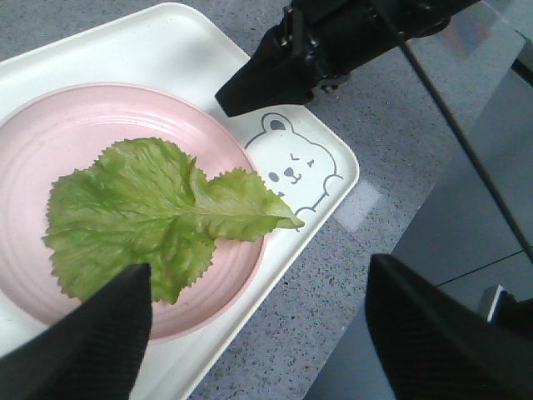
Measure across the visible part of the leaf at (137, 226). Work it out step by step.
Actual size ≈ 13.6 cm
Endpoints: (56, 275), (229, 171)
Size in the image = √((229 - 56)² + (275 - 171)²) = 202 px
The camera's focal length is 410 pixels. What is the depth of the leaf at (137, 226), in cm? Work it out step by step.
Depth = focal length · actual size / size in the image = 410 · 13.6 / 202 = 27.6 cm
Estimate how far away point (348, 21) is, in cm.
25.7
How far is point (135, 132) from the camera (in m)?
0.34
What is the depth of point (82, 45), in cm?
36.3
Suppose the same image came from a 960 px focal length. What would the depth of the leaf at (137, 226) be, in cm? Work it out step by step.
Depth = focal length · actual size / size in the image = 960 · 13.6 / 202 = 64.6 cm
